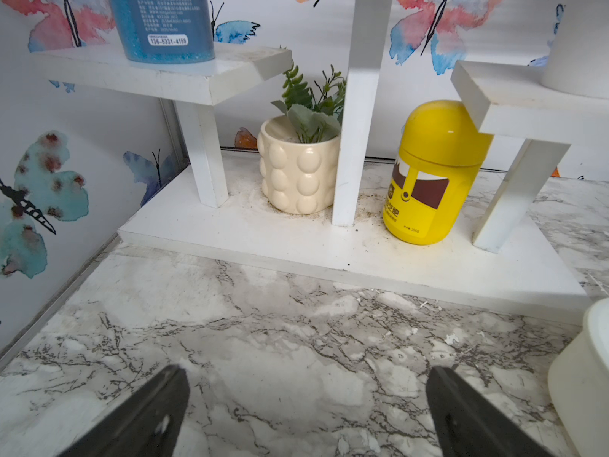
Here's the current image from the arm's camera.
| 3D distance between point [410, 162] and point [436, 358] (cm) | 15.4 |
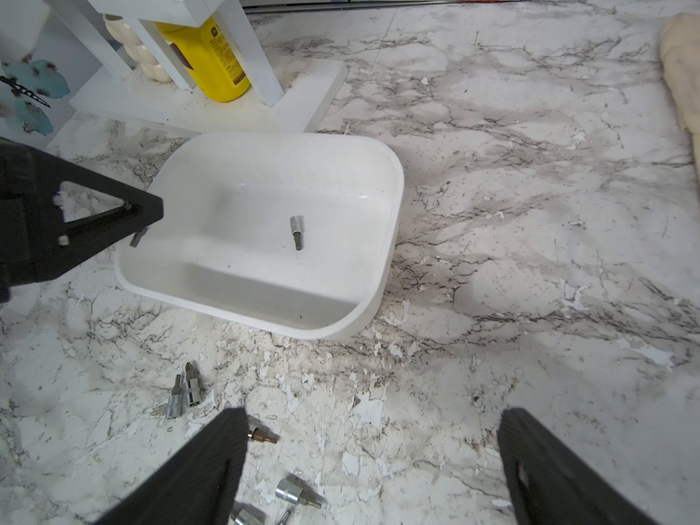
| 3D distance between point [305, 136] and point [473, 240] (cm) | 17.5 |
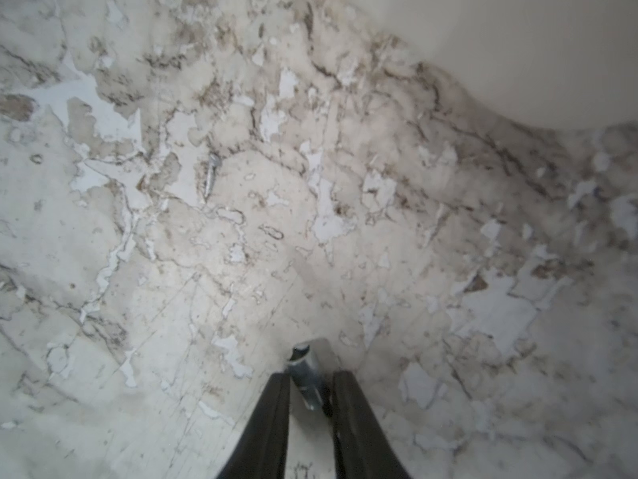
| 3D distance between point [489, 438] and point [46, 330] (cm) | 17.3 |
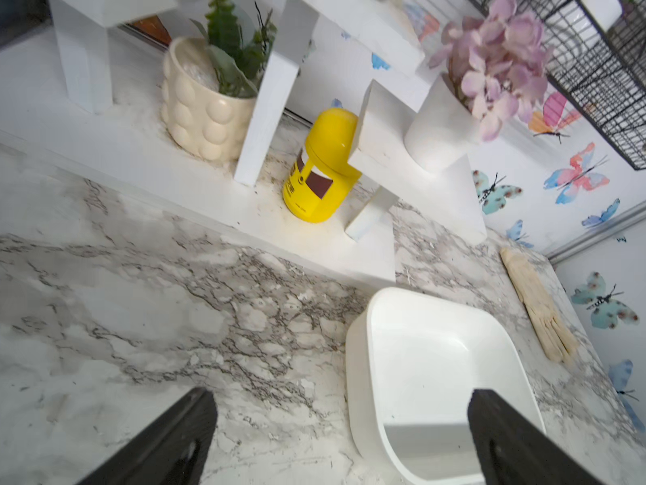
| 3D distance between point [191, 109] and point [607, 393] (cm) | 87.4 |
